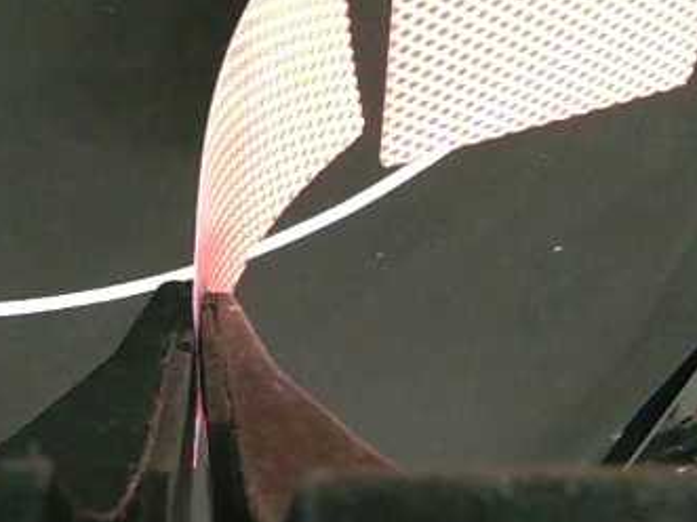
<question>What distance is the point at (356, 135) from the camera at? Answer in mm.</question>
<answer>205 millimetres</answer>
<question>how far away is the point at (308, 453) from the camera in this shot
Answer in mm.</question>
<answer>82 millimetres</answer>
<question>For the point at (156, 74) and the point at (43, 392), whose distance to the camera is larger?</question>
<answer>the point at (43, 392)</answer>
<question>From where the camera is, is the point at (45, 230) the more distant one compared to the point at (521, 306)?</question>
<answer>no</answer>
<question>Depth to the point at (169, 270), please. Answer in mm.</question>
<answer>208 millimetres</answer>
